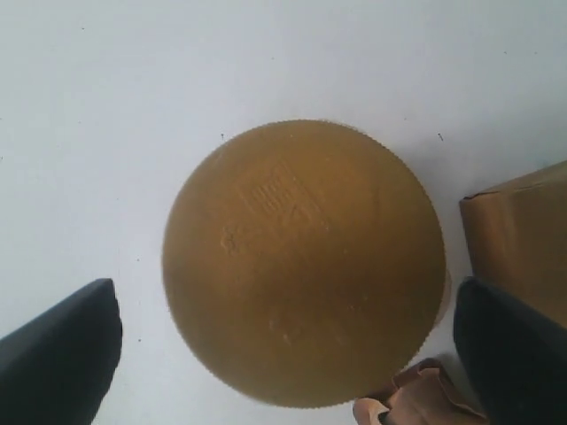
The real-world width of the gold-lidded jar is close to 91 millimeters.
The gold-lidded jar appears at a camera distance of 140 millimeters.
